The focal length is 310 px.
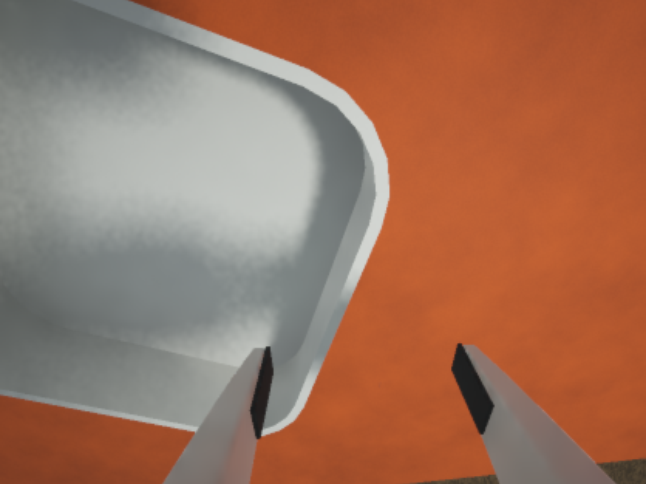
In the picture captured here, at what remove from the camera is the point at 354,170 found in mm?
142

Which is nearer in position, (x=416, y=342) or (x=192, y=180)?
(x=192, y=180)

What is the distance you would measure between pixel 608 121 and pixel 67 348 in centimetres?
29.7

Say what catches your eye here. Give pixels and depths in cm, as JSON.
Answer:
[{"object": "tray", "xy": [138, 201], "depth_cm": 15.3}]

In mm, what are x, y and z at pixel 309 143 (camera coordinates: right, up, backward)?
(-5, 43, -138)

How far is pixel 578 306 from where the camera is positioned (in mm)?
172

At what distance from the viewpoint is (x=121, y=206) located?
15.4cm

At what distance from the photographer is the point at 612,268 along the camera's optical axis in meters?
0.160

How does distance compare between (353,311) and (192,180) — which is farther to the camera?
(353,311)

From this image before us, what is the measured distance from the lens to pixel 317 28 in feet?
0.403

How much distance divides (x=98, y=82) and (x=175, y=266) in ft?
0.283

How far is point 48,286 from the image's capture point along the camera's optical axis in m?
0.176

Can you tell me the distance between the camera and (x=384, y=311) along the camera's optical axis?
179 mm

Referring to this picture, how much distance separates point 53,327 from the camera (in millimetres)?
186

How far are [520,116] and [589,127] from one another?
0.105ft

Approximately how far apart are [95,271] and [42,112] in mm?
78

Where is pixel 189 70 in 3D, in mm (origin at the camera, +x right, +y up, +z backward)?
(-53, 68, -128)
